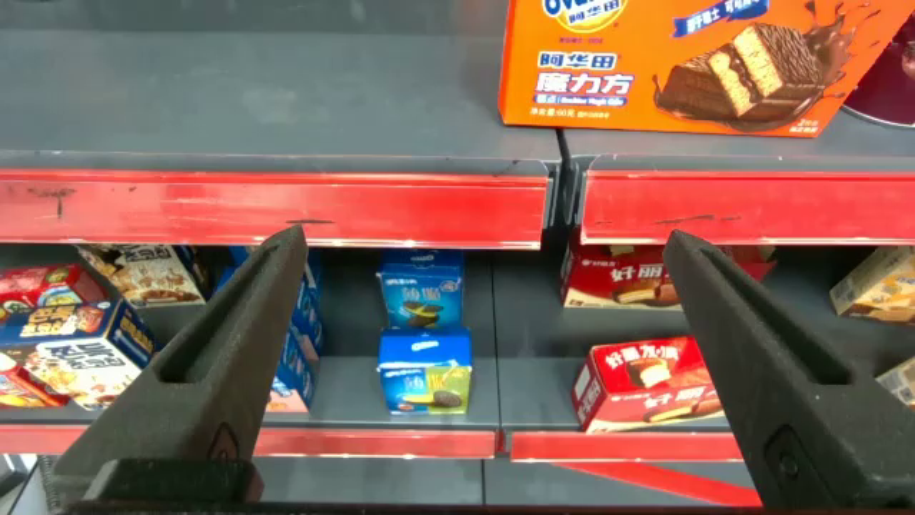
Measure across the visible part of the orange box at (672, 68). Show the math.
True size ≈ 17.4 cm
Opposite edges: (502, 68), (868, 68)
Apparent size = 868 - 502 = 366 px
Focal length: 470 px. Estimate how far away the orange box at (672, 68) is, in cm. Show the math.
Depth = focal length × true size / apparent size = 470 × 17.4 / 366 = 22.3 cm
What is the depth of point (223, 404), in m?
0.076
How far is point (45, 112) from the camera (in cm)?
27.6
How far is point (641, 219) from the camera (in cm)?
25.0
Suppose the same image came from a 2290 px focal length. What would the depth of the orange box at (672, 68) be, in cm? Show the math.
Depth = focal length × true size / apparent size = 2290 × 17.4 / 366 = 108.9 cm
